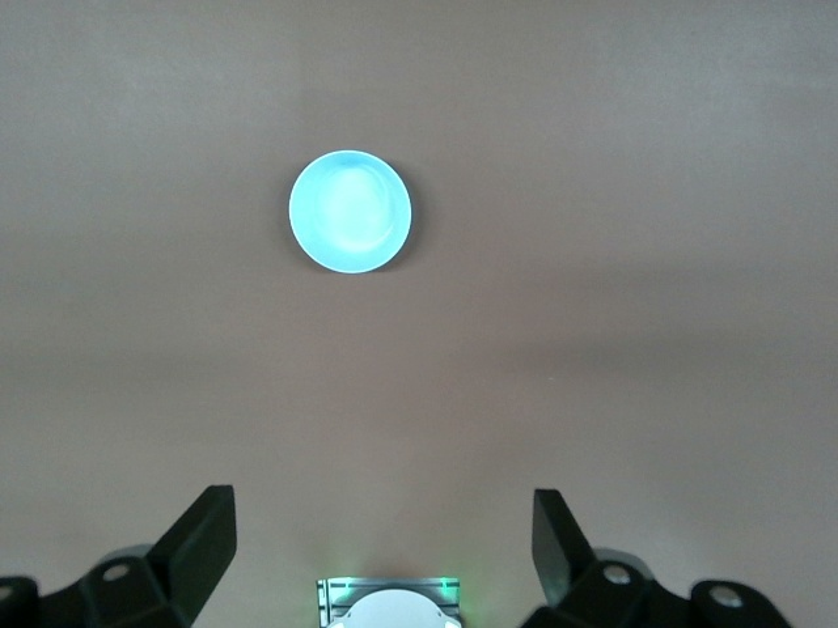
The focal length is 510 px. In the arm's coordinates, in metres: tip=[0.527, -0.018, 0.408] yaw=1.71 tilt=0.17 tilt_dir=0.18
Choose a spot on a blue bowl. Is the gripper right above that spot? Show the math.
Blue bowl: at (348, 212)
Where the gripper would land: (405, 265)
Error right in the image: about -0.058 m
Error up in the image: about 0.059 m
Image right, in the arm's axes = (cos(yaw), sin(yaw)) = (cos(1.71), sin(1.71)) = (-0.139, 0.990)
Image up, in the arm's axes = (-sin(yaw), cos(yaw)) = (-0.990, -0.139)
Move = error right * image right + error up * image up = -0.058 * (-0.139, 0.990) + 0.059 * (-0.990, -0.139) = (-0.050, -0.066) m
Goal = tip + move = (0.527, -0.018) + (-0.050, -0.066) = (0.477, -0.084) m
Distance to move = sqrt((-0.050)^2 + (-0.066)^2) = 0.083 m
Lined up (within 0.02 m)? 0.083 >= 0.02, so no
